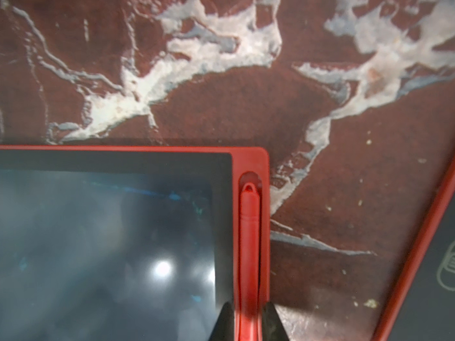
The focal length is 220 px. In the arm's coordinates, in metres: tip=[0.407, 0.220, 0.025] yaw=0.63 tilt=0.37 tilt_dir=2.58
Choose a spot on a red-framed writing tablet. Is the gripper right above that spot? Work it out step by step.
Red-framed writing tablet: at (76, 250)
Going straight down, the gripper lands at: (248, 310)
Error right in the picture ≈ -0.092 m
Error up in the picture ≈ 0.019 m
Picture right, in the arm's axes = (cos(yaw), sin(yaw)) = (cos(0.63), sin(0.63)) = (0.808, 0.589)
Picture up, in the arm's axes = (-sin(yaw), cos(yaw)) = (-0.589, 0.808)
Move = error right × picture right + error up × picture up = -0.092 × (0.808, 0.589) + 0.019 × (-0.589, 0.808) = (-0.086, -0.039) m
Target = tip + move = (0.407, 0.220) + (-0.086, -0.039) = (0.321, 0.181) m
Length of the move = √((-0.086)² + (-0.039)²) = 0.094 m
Lined up (within 0.02 m)? 0.094 ≥ 0.02, so no
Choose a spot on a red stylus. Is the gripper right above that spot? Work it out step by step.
Red stylus: at (249, 253)
Going straight down, the gripper lands at: (248, 310)
Error right in the picture ≈ 0.001 m
Error up in the picture ≈ 0.025 m
Picture right, in the arm's axes = (cos(yaw), sin(yaw)) = (cos(0.63), sin(0.63)) = (0.808, 0.589)
Picture up, in the arm's axes = (-sin(yaw), cos(yaw)) = (-0.589, 0.808)
Move = error right × picture right + error up × picture up = 0.001 × (0.808, 0.589) + 0.025 × (-0.589, 0.808) = (-0.014, 0.021) m
Target = tip + move = (0.407, 0.220) + (-0.014, 0.021) = (0.393, 0.241) m
Length of the move = √((-0.014)² + 0.021²) = 0.025 m
Lined up (within 0.02 m)? 0.025 ≥ 0.02, so no
